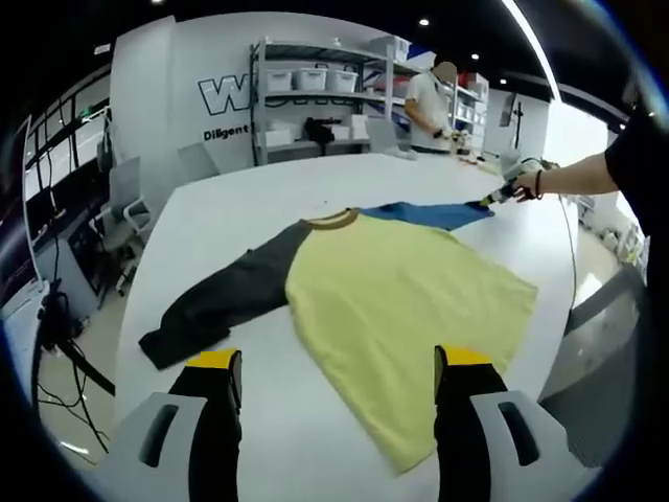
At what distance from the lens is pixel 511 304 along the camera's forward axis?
0.262 m

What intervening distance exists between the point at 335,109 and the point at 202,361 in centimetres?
313.7

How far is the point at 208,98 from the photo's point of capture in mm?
1674

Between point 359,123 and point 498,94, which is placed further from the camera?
point 498,94

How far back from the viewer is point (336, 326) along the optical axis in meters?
0.249

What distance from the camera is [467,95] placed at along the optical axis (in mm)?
2929

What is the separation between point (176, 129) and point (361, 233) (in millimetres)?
2462

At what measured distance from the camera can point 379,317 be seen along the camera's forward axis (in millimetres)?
260

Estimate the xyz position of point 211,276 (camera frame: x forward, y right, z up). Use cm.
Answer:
(30.7, -20.1, -4.0)

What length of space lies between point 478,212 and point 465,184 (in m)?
0.338

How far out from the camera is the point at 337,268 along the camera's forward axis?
13.31 inches

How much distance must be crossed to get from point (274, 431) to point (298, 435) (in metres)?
0.023

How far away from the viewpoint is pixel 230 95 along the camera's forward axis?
179.9 centimetres

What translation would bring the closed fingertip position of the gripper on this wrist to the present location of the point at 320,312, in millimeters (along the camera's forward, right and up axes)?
(142, -21, -25)

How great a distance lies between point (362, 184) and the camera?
2.290 ft

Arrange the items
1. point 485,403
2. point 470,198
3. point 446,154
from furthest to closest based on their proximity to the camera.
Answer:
point 446,154 → point 470,198 → point 485,403

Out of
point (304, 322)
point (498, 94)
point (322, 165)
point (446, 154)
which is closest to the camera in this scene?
point (304, 322)

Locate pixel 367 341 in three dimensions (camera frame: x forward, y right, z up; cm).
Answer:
(23.1, 3.1, -10.1)

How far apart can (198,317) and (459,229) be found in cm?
53.0

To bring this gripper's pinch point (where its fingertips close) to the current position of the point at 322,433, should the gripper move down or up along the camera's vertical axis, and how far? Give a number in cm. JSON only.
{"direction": "down", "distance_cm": 11.2}

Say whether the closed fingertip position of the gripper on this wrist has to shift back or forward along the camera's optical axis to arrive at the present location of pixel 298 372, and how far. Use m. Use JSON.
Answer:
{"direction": "forward", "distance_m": 0.077}

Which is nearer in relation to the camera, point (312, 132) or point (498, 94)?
point (312, 132)

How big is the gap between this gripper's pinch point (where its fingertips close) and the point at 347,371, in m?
0.107

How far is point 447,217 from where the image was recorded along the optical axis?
0.508m

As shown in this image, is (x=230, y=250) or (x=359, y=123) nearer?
(x=230, y=250)

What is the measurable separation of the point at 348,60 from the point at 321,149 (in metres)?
1.461

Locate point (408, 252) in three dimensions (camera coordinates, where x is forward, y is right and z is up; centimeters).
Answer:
(37.6, 12.0, -0.3)
